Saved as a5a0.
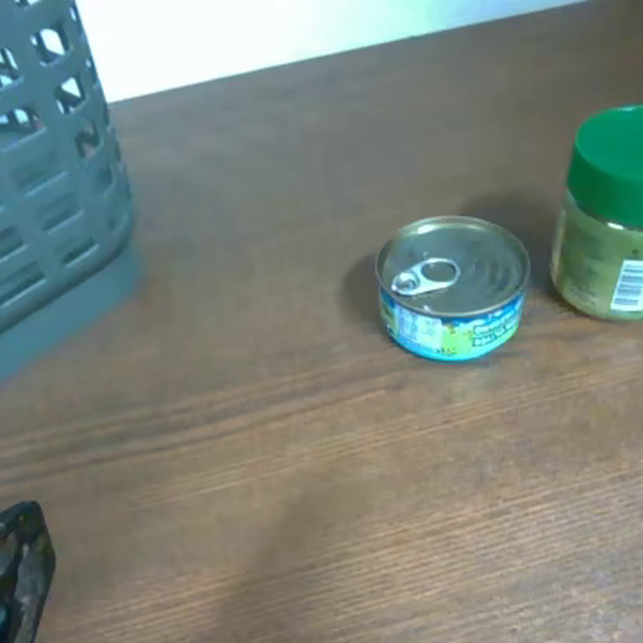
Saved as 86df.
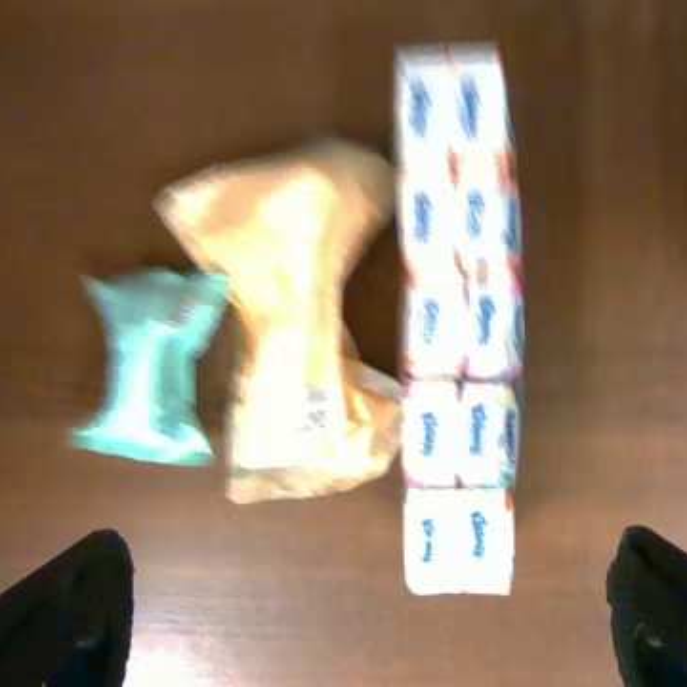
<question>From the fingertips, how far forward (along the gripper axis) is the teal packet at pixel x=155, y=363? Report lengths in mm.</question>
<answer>Roughly 257 mm</answer>
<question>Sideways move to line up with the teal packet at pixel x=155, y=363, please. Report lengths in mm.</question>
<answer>144 mm left</answer>
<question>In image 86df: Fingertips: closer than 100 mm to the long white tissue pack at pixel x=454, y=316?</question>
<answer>No</answer>
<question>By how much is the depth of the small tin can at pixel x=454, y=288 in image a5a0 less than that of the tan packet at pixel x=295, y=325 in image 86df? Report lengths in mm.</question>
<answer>95 mm</answer>
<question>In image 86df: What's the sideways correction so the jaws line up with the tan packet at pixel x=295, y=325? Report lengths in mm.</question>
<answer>60 mm left</answer>
